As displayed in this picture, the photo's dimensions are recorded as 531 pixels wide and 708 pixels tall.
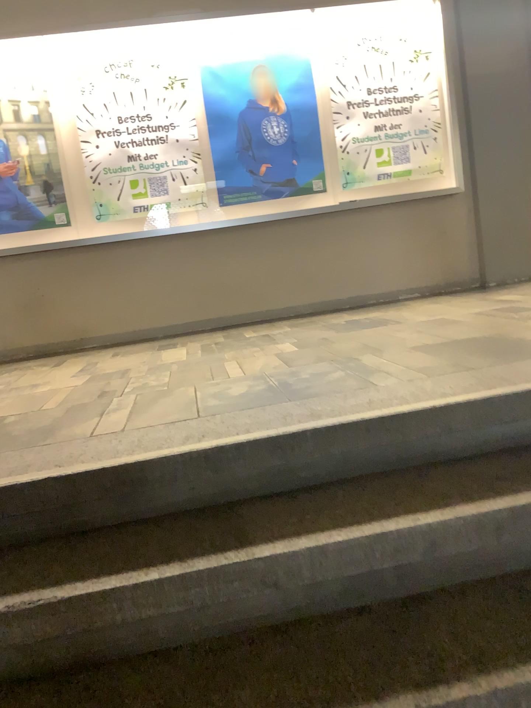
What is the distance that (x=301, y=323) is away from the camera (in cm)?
416

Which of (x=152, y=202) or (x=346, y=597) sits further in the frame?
(x=152, y=202)

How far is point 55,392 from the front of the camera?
2.58m

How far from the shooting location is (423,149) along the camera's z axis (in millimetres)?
4590

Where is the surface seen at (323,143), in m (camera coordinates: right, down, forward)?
(0.45, -1.55, 4.50)

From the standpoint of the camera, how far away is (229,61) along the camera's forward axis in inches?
171

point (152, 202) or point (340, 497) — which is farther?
point (152, 202)

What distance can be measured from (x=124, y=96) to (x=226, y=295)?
162 cm

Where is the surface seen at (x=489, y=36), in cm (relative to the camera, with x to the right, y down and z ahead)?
(173, -239, 453)

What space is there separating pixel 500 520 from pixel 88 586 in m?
0.87

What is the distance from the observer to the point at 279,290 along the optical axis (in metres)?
4.61

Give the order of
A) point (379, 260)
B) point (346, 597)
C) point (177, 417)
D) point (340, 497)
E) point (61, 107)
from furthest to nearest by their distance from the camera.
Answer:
point (379, 260) → point (61, 107) → point (177, 417) → point (340, 497) → point (346, 597)

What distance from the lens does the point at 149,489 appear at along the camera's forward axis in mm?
1458

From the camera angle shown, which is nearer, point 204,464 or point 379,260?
point 204,464

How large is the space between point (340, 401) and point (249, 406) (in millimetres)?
284

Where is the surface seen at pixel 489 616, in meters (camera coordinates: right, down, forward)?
(0.44, 0.53, 1.16)

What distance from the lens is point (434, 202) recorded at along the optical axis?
470 centimetres

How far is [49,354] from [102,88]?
1962 mm

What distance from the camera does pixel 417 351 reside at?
2.27 meters

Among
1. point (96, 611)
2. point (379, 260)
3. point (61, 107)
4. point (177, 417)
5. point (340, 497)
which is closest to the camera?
point (96, 611)

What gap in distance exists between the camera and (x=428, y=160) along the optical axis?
461 centimetres

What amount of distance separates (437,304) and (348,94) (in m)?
1.80

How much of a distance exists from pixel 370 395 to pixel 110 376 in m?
1.56
